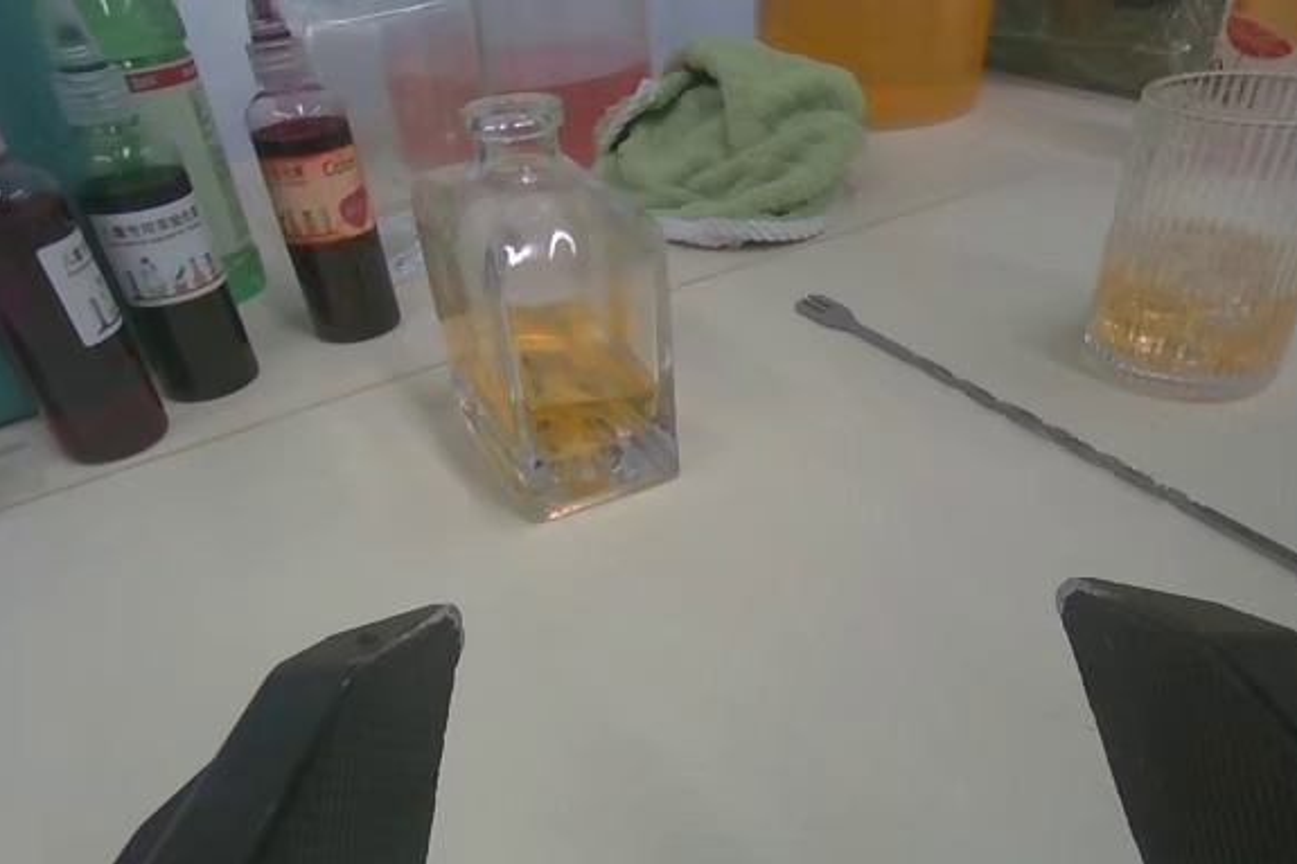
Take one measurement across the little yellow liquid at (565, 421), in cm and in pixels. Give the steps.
Physical span ~ 6.2 cm
Edges: (540, 306), (583, 502)
Span in pixels = sqrt((583 - 540)**2 + (502 - 306)**2) = 201 px
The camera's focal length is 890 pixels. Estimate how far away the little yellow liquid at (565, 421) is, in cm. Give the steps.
Depth = focal length * physical span / span in pixels = 890 * 6.2 / 201 = 27.5 cm
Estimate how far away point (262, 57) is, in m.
0.34
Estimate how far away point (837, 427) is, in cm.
32.1
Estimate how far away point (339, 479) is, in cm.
31.2
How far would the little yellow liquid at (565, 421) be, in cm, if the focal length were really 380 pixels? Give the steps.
Depth = focal length * physical span / span in pixels = 380 * 6.2 / 201 = 11.7 cm
